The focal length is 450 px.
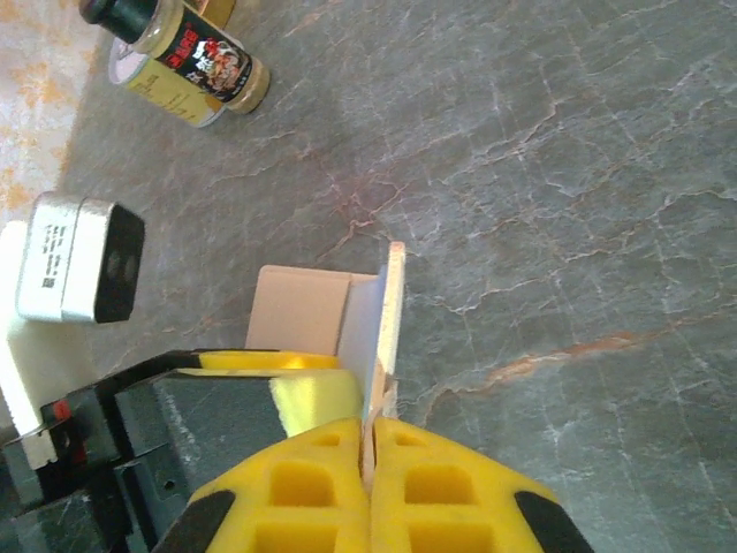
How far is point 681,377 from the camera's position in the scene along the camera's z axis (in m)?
0.14

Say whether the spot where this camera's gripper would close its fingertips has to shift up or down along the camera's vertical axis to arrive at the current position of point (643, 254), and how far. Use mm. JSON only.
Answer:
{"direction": "up", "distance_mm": 41}

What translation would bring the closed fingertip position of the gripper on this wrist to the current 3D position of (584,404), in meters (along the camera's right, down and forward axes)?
(0.070, 0.009, 0.056)

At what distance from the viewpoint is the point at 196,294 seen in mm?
298

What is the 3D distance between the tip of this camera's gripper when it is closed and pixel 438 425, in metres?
0.09

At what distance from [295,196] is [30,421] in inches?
6.50

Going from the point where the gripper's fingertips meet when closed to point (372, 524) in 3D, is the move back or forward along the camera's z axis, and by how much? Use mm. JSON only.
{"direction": "back", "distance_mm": 36}

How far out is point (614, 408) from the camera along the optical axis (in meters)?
0.14

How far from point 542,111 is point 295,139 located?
5.86 inches

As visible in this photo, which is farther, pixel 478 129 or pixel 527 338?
pixel 478 129

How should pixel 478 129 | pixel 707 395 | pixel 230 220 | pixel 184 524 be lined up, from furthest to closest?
pixel 230 220
pixel 478 129
pixel 707 395
pixel 184 524

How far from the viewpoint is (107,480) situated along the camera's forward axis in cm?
12.9

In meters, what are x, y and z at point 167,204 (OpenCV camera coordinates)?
(-0.161, -0.053, 0.350)

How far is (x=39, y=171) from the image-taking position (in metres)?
0.56

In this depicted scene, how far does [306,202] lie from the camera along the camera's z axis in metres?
0.26

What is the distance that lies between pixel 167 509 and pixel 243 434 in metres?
0.03

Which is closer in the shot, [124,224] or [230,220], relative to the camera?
[124,224]

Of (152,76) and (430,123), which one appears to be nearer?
(430,123)

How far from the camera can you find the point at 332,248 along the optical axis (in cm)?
23.5

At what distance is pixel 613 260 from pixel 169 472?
159 mm

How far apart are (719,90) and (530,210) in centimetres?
7.0

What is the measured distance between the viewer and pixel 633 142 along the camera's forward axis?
0.524 ft

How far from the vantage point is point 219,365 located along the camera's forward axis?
7.24 inches

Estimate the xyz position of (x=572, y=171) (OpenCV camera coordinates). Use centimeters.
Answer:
(7.6, -3.9, 17.0)

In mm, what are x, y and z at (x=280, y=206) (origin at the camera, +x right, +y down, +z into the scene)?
(-55, -39, 268)

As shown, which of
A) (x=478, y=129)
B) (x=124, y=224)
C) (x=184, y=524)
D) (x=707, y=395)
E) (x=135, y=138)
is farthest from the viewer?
(x=135, y=138)

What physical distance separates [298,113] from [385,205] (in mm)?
102
